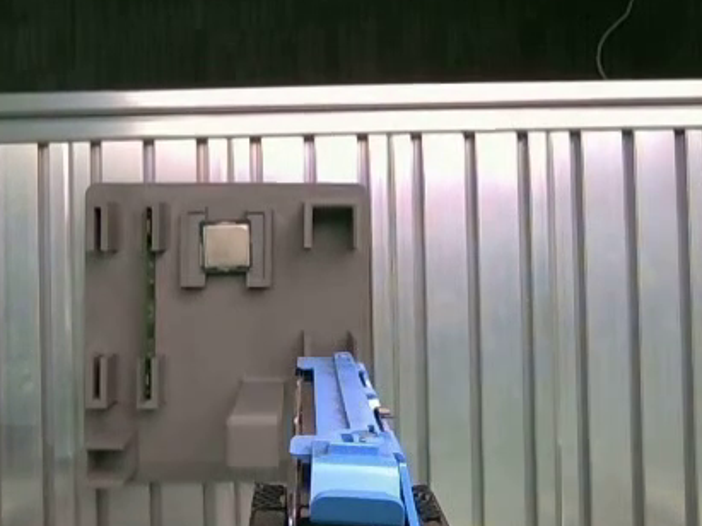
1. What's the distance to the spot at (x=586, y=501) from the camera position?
0.523 metres.
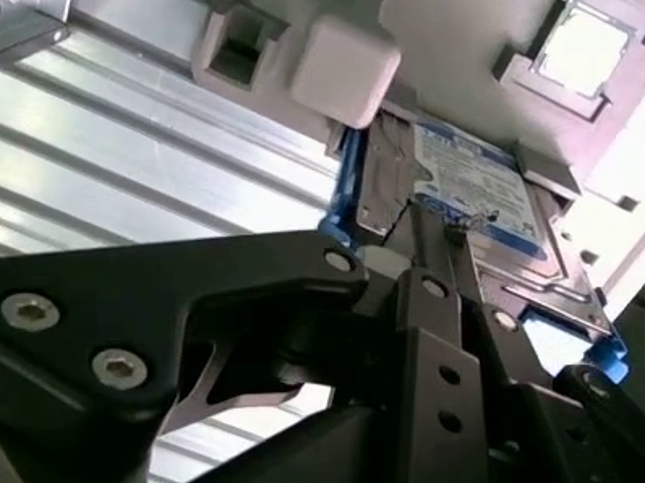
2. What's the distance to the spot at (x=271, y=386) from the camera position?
0.110 metres.
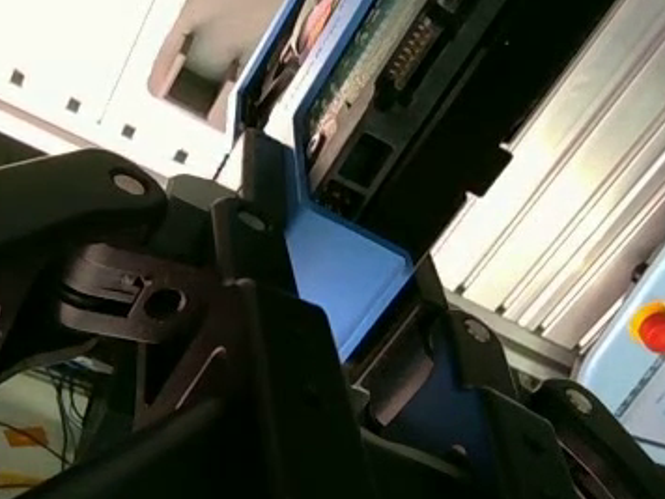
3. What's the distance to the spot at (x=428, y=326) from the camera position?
0.132 metres.
